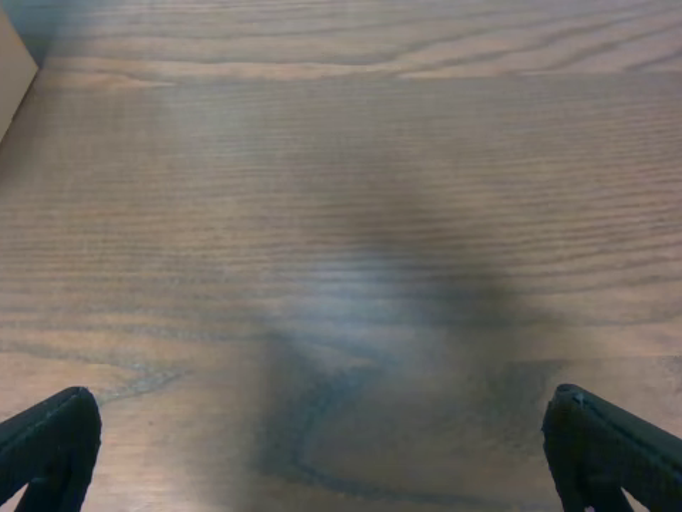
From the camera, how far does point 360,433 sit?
0.592 feet

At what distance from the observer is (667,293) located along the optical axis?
215 millimetres

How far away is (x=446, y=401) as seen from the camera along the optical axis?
188 mm

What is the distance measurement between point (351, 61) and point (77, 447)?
10.52 inches

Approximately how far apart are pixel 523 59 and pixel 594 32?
59mm

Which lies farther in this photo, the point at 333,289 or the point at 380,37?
the point at 380,37

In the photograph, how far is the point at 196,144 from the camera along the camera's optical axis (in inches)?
10.01

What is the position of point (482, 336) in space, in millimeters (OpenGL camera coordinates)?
(61, -35, -202)

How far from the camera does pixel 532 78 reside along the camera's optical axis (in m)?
0.29

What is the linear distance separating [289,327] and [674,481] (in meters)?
0.15

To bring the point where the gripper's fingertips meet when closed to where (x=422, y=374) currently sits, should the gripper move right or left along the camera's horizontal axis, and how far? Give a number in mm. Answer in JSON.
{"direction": "right", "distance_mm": 39}

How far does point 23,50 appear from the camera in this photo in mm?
271

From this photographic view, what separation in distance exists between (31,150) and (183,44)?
117 millimetres

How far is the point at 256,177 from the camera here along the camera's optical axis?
24.3 cm

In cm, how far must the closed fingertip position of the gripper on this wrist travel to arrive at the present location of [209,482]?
10.0

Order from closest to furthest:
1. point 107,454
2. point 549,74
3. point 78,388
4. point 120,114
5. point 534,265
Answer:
point 78,388 → point 107,454 → point 534,265 → point 120,114 → point 549,74

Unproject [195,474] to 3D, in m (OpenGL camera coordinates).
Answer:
(-0.055, -0.082, -0.171)

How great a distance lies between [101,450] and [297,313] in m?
0.09

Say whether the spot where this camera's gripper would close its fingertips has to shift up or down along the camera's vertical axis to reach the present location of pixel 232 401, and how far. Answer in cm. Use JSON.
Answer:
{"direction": "down", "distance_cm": 2.5}

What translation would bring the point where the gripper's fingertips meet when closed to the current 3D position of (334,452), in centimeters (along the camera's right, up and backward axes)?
(0.3, -4.1, -8.2)

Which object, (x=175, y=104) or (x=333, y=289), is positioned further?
(x=175, y=104)

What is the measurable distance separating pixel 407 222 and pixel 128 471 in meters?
0.16

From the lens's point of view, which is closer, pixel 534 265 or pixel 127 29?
pixel 534 265

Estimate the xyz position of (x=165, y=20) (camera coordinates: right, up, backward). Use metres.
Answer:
(-0.122, 0.164, -0.312)

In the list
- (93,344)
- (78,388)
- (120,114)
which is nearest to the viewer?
(78,388)

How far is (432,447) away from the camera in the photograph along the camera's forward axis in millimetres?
179

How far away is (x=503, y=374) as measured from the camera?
7.64 inches
